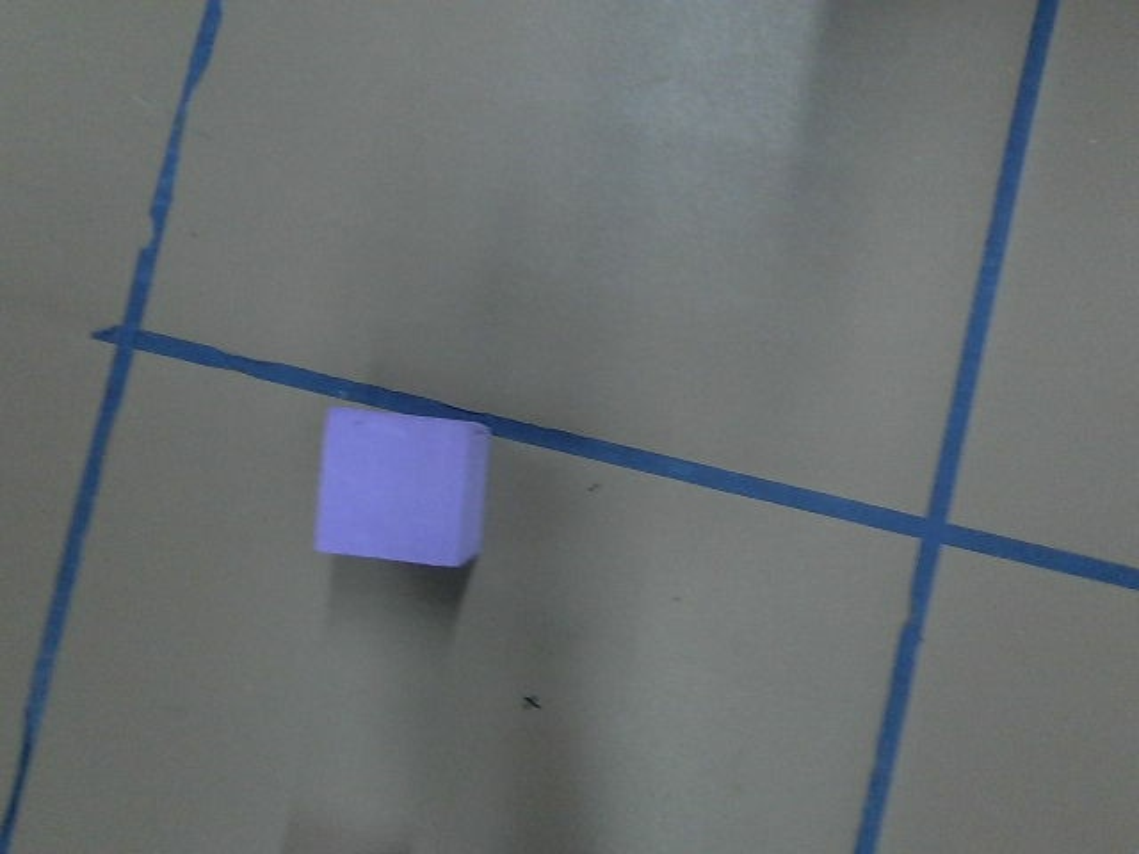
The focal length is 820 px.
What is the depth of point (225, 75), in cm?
40.8
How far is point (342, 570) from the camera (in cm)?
39.5
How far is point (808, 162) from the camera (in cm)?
39.5
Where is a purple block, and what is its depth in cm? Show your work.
Pixel: (401, 488)
Endpoints: (393, 560), (410, 415)
Apparent size = sqrt((410 - 393)**2 + (560 - 415)**2) = 146 px
Real size ~ 6.0 cm
Depth = focal length * real size / apparent size = 820 * 6.0 / 146 = 33.7 cm
